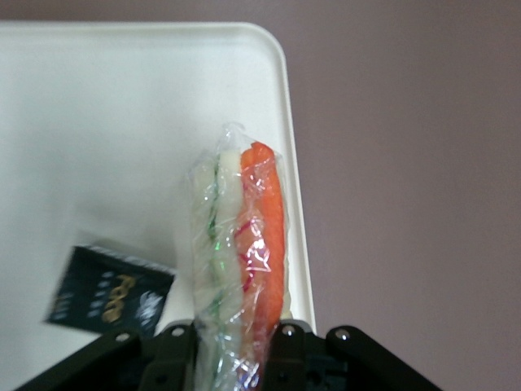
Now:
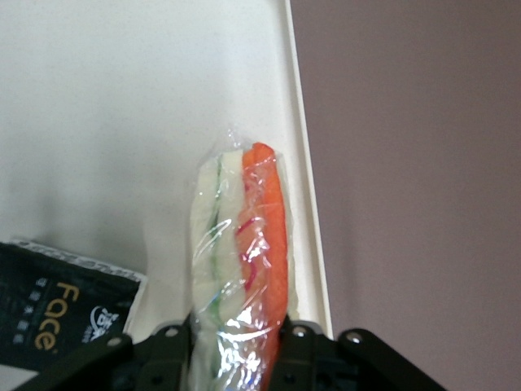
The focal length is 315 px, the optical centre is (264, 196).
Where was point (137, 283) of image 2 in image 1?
[172, 276]
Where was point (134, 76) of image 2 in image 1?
[167, 117]
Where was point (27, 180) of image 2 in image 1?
[87, 198]
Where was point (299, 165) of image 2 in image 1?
[293, 185]
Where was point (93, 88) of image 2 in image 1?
[135, 126]
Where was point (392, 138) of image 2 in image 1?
[366, 163]
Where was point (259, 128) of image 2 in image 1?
hidden
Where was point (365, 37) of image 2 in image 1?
[346, 83]
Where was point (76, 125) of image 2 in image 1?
[123, 156]
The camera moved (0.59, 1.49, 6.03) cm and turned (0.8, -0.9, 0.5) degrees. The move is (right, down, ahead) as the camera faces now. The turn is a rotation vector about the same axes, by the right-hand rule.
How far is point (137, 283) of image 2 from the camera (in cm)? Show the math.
In image 1: (172, 276)
Lens distortion: small
With the camera's turn undone = (172, 276) rotated by (-0.8, 0.9, -0.5) degrees = (178, 281)
Disparity in x = 178 − 137 = 41 px
Pixels from centre = 178 − 264 = -86 px
Depth = (focal length × move right − pixels from centre × move ahead) ÷ disparity = (315 × 0.59 − (-86) × 6.03) ÷ 41 = (185.85 − (-518.58)) ÷ 41 = 704.43 ÷ 41 = 17.2 cm
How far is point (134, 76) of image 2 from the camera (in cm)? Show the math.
In image 1: (167, 117)
Lens distortion: small
With the camera's turn undone = (167, 117) rotated by (-0.8, 0.9, -0.5) degrees = (172, 123)
Disparity in y = 123 − 76 = 47 px
Pixels from centre = 123 − 196 = -73 px
Depth = (focal length × move down − pixels from centre × move ahead) ÷ disparity = (315 × 1.49 − (-73) × 6.03) ÷ 47 = (469.35 − (-440.19)) ÷ 47 = 909.54 ÷ 47 = 19.4 cm
